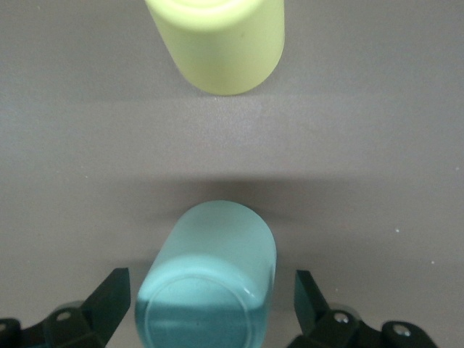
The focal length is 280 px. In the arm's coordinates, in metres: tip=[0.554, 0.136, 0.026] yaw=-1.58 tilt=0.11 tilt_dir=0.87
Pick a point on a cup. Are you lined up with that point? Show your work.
Cup: pixel (211, 283)
Where the gripper would land: (215, 277)
Gap right in the image ~ 0.006 m
Gap up in the image ~ 0.020 m, after correcting for the viewing angle (in raw pixels, the point is below the landing spot)
Image right, in the arm's axes = (cos(yaw), sin(yaw)) = (cos(-1.58), sin(-1.58)) = (-0.009, -1.000)
Image up, in the arm's axes = (-sin(yaw), cos(yaw)) = (1.000, -0.009)
Move = gap right * image right + gap up * image up = 0.006 * (-0.009, -1.000) + 0.020 * (1.000, -0.009) = (0.020, -0.006) m
Goal = tip + move = (0.554, 0.136) + (0.020, -0.006) = (0.574, 0.130) m
Length of the move = sqrt(0.020**2 + (-0.006)**2) = 0.021 m
Lined up (within 0.02 m)? 0.021 >= 0.02, so no
